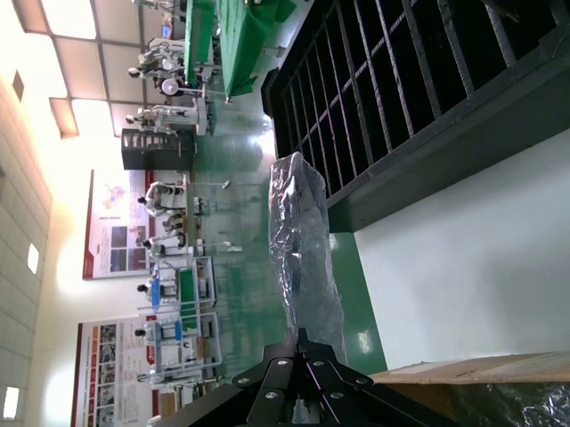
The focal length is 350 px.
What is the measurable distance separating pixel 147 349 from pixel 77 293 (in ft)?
6.27

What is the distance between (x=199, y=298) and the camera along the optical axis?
6.90m

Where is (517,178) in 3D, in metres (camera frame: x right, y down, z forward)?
(0.268, -0.038, 0.395)

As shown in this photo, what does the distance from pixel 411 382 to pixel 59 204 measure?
29.998 feet

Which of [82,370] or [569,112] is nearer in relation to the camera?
[569,112]

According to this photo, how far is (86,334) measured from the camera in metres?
7.10

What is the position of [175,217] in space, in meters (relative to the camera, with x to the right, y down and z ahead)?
(-1.545, 0.081, 5.019)

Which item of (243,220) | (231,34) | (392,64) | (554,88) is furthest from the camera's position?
(243,220)

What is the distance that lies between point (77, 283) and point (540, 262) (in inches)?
338.50

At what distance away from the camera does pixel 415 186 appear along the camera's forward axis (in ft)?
1.58

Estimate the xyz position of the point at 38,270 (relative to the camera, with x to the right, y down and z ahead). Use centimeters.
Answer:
(-496.1, 120.2, 703.5)

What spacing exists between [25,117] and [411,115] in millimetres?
8004

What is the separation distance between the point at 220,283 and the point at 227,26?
5.15m

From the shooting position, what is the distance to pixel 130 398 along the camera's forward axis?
22.708ft

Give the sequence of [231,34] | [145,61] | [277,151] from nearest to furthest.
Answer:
[277,151] < [231,34] < [145,61]

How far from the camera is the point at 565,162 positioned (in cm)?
34.9

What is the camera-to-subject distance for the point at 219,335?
21.625 feet

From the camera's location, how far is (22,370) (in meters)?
6.35

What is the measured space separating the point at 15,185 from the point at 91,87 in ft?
9.00

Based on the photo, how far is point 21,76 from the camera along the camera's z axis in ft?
20.64

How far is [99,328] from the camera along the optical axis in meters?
7.20

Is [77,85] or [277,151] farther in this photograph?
[77,85]

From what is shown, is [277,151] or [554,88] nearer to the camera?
[554,88]
